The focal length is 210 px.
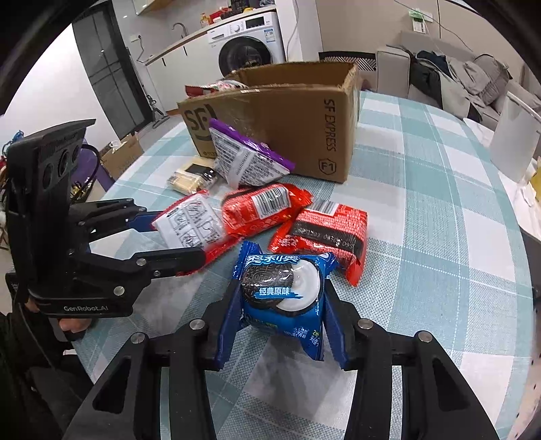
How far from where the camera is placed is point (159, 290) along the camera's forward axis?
0.18 meters

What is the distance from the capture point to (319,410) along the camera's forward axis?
4.17 inches

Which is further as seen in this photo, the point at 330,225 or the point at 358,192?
the point at 358,192

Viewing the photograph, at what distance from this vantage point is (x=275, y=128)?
7.89 inches

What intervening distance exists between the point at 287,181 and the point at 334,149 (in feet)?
0.24

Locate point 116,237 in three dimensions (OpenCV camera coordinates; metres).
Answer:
(-0.252, 0.005, 0.248)

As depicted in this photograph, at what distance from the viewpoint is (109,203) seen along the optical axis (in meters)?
0.14

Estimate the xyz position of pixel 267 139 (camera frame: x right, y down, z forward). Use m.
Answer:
(-0.014, -0.106, 0.218)

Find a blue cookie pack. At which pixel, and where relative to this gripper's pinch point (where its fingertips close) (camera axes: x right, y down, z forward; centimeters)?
[281, 288], offset (0.0, -0.7, -2.0)

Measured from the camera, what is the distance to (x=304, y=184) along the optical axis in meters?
0.24

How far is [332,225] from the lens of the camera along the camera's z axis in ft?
0.52

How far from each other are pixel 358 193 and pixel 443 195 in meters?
0.12

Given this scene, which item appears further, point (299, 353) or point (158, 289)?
point (158, 289)

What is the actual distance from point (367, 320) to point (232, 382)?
0.12 meters

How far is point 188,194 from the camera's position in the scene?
0.26 meters

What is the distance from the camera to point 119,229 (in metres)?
0.14

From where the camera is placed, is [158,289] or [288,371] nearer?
[288,371]

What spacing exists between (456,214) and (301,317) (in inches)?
8.70
